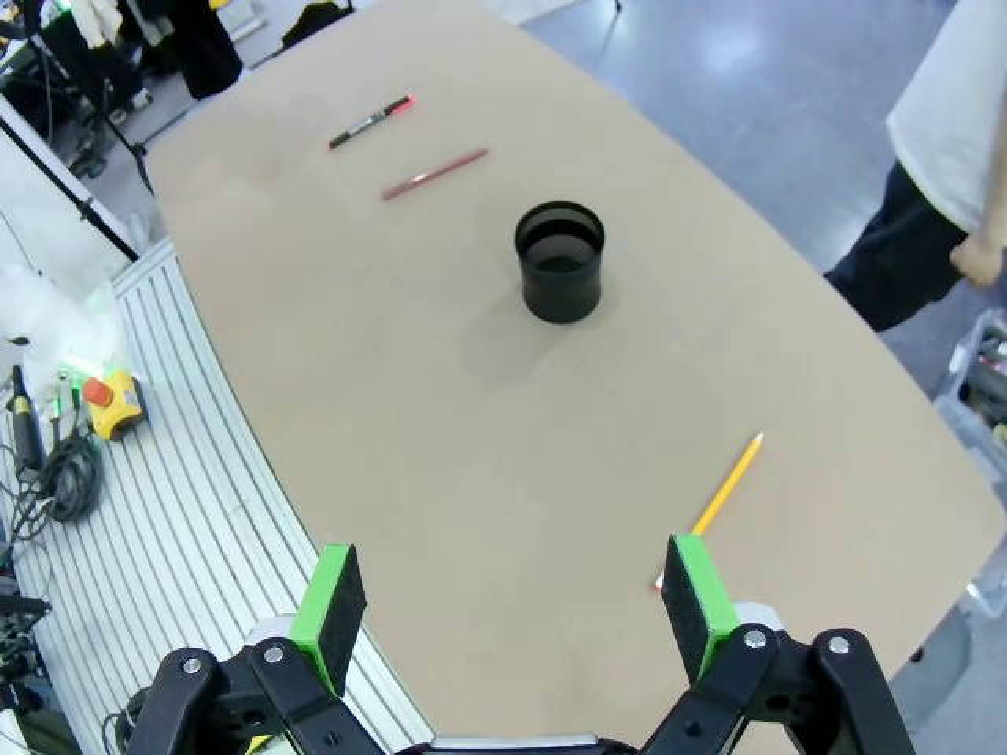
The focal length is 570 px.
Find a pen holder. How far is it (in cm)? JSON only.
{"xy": [557, 236], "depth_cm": 55.6}
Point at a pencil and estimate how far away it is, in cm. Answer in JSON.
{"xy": [718, 499], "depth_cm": 50.0}
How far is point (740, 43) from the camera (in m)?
2.002
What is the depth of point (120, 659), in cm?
63.3
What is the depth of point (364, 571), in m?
0.521
